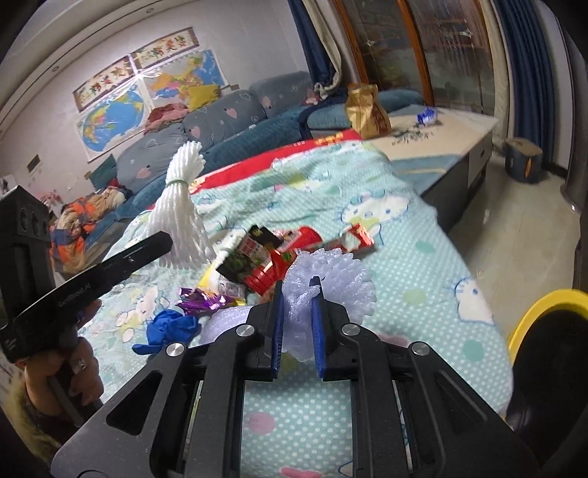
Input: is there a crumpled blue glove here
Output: Yep.
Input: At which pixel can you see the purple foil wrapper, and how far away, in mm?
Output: (x=200, y=296), 235 mm
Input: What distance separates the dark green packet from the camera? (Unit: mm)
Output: It's 260 mm away.
